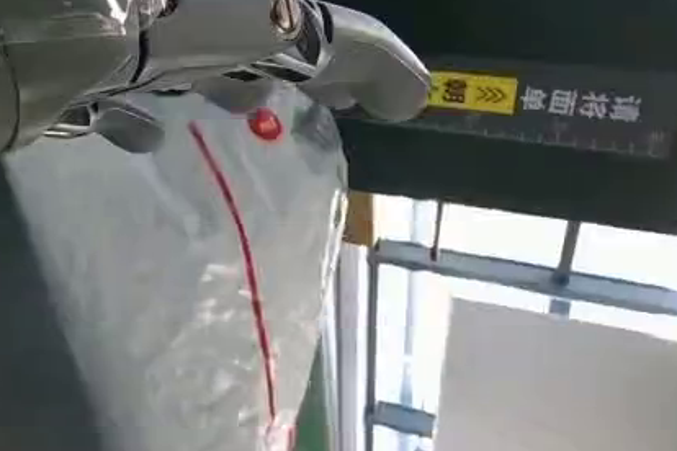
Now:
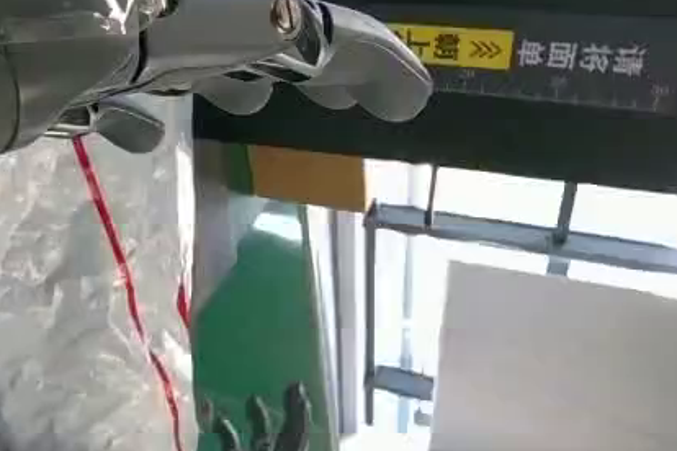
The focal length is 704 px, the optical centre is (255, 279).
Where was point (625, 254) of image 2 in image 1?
[626, 295]
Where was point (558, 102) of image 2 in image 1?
[559, 144]
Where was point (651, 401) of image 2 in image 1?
[652, 444]
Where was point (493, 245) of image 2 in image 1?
[496, 284]
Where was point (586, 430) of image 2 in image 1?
out of view
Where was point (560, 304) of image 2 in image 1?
[560, 344]
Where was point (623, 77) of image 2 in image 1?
[620, 123]
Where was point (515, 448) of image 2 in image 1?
out of view
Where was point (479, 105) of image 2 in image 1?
[486, 146]
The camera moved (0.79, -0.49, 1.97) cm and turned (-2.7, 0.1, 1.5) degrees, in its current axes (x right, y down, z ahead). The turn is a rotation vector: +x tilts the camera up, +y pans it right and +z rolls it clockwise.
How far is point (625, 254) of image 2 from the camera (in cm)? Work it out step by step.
In image 1: (626, 295)
Lens distortion: small
Without the rotation = (626, 295) rotated by (2.7, -0.1, -1.5) degrees = (624, 252)
Disparity in y = 252 − 254 = -2 px, too small to triangulate
Depth ≈ 265.6 cm
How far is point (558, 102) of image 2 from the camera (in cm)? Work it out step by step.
In image 1: (559, 144)
Lens distortion: small
Without the rotation = (559, 144) rotated by (2.7, -0.1, -1.5) degrees = (557, 101)
Disparity in x = 557 − 558 = -1 px, too small to triangulate
Depth ≈ 39.0 cm
